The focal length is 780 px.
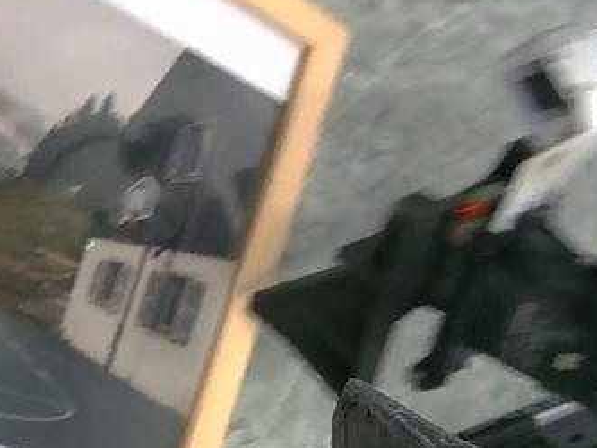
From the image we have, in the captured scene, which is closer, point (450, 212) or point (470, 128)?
point (450, 212)

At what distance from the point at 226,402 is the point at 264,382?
0.032 m

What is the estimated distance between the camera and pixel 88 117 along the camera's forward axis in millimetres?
384

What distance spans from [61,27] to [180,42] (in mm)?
68

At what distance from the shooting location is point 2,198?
35.5 cm

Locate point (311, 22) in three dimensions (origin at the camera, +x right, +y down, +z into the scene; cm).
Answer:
(0.4, -11.6, 47.0)

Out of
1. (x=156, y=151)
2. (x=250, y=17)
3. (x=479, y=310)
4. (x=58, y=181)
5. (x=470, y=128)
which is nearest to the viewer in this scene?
(x=479, y=310)

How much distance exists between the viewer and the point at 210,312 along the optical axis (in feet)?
1.422

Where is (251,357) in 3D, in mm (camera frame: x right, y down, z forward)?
(-28, 78, 453)

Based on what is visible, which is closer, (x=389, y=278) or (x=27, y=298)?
(x=389, y=278)

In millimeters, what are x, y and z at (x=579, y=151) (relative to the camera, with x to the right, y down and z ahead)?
(106, -27, 330)

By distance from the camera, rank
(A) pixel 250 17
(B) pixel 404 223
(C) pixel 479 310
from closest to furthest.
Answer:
1. (B) pixel 404 223
2. (C) pixel 479 310
3. (A) pixel 250 17

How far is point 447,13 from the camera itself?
0.553m

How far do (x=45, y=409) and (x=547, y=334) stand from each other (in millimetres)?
232

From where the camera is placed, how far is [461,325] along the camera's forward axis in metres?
0.342

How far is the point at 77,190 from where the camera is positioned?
380mm

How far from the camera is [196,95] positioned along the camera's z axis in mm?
425

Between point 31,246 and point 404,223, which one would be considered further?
point 31,246

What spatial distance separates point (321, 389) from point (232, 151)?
0.526 feet

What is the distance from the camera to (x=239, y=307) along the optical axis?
0.443 m

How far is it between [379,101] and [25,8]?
0.773 feet

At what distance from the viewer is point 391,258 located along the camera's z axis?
0.324 meters

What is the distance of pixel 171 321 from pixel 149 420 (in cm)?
5.5
